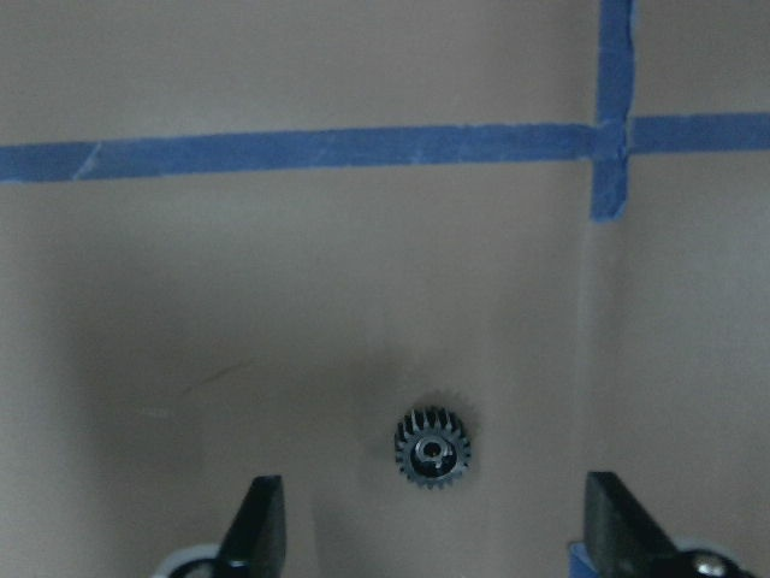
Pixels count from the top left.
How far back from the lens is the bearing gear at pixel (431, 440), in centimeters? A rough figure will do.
Approximately 16 centimeters.
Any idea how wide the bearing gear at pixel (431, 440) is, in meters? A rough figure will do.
Approximately 0.02 meters.
